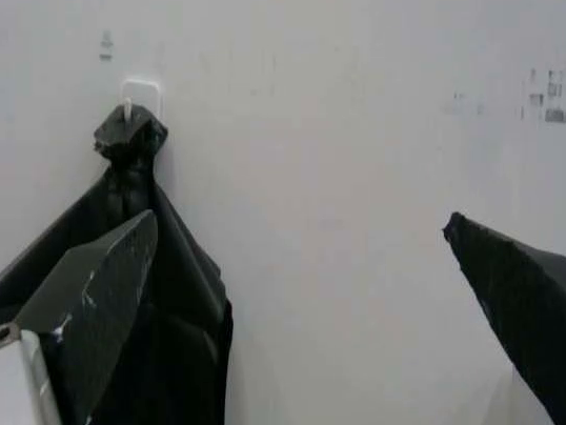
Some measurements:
Q: Which one is more distant from the lens: the spot at (493,93) or the spot at (169,356)?
A: The spot at (493,93)
Q: How much distance separates the camera from the spot at (25,63)?
A: 0.416m
Q: At what distance from the camera does the spot at (208,228) appear?
A: 0.424m
Q: For this image, determine the depth of the spot at (343,137).
A: 0.434m
Q: How far into the scene is the spot at (237,0), counting from the camera?
A: 0.430m
